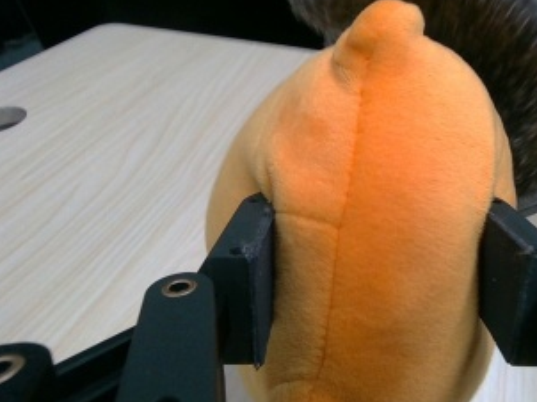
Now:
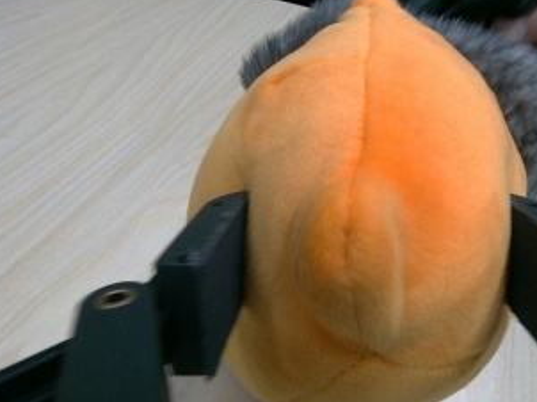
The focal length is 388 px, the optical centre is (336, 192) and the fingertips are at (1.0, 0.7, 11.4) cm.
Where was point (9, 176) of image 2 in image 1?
[72, 240]
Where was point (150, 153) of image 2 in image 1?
[183, 210]
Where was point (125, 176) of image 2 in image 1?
[163, 233]
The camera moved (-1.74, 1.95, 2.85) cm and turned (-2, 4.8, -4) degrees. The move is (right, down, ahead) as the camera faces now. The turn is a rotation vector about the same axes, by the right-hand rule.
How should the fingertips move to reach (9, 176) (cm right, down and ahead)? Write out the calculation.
In image 1: (72, 240)
Lens distortion: small
Corrected for the turn = (72, 240) rotated by (2, -4.8, 4) degrees = (20, 208)
Disparity in y = 208 - 176 = 32 px
Pixels from centre = 208 - 192 = 16 px
Depth = (focal length * move down - pixels from centre * move ahead) / disparity = (388 * 1.95 - 16 * 2.85) / 32 = (756.6 - 45.6) / 32 = 711 / 32 = 22.2 cm
Right of the camera: about -18.9 cm
Down from the camera: about -0.9 cm
Offset = (right, down, depth) - fingertips = (-18.9, -0.9, 22.2) - (1.0, 0.7, 11.4) = (-19.9, -1.6, 10.8) cm
Between the fingers? no
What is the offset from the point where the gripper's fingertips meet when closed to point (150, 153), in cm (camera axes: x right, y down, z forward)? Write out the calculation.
In image 1: (183, 210)
Lens distortion: small
Corrected for the turn = (183, 210) rotated by (2, -4.8, 4) degrees = (144, 185)
Disparity in y = 185 - 153 = 32 px
Pixels from centre = 185 - 192 = -7 px
Depth = (focal length * move down - pixels from centre * move ahead) / disparity = (388 * 1.95 - (-7) * 2.85) / 32 = (756.6 - (-19.95)) / 32 = 776.55 / 32 = 24.3 cm
Right of the camera = (x - centre x) * depth / focal length = (150 - 336) * 24.3 / 388 = -11.6 cm
Down from the camera = (y - centre y) * depth / focal length = (153 - 192) * 24.3 / 388 = -2.4 cm
Offset = (right, down, depth) - fingertips = (-11.6, -2.4, 24.3) - (1.0, 0.7, 11.4) = (-12.6, -3.1, 12.9) cm
Between the fingers? no
